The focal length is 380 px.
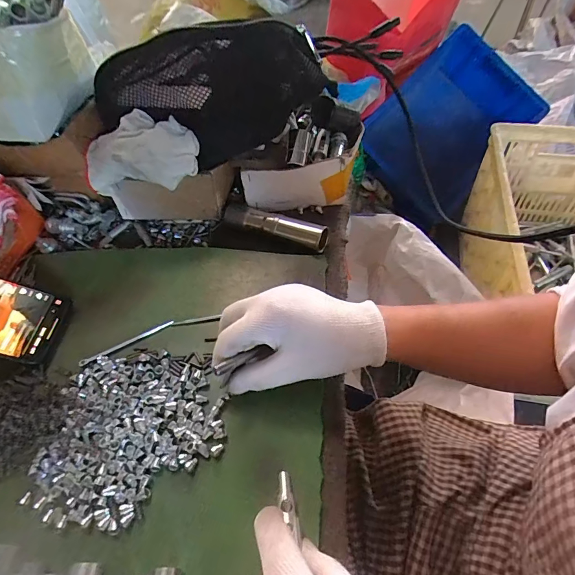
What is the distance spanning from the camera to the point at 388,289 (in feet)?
2.202

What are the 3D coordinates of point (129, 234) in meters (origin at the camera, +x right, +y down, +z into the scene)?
(-0.193, -0.065, 0.459)

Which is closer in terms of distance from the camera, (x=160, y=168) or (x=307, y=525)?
(x=307, y=525)

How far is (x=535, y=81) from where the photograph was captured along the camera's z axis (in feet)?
3.721

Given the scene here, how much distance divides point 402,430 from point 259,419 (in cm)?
17.5

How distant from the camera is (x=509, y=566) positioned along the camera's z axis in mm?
294

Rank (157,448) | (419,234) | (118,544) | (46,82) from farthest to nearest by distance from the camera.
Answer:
1. (419,234)
2. (46,82)
3. (157,448)
4. (118,544)

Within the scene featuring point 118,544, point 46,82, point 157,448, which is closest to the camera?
point 118,544

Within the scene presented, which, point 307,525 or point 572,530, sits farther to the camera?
point 307,525

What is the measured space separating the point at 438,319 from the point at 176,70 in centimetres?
36.6

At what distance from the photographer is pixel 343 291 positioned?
1.259 feet

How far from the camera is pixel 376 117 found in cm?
85.0

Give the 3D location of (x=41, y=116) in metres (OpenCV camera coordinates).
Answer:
(-0.247, -0.171, 0.378)

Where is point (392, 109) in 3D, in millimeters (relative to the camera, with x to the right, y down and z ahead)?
(235, -399, 846)

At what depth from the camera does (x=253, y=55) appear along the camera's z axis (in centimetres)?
39.5

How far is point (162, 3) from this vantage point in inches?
73.23

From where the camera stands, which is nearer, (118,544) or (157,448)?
(118,544)

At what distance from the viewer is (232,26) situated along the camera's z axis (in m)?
0.380

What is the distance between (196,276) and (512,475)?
1.164ft

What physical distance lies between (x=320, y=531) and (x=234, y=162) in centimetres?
34.9

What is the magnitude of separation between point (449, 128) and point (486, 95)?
111 mm

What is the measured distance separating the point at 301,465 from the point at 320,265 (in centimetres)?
19.7

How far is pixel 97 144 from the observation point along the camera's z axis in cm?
40.2
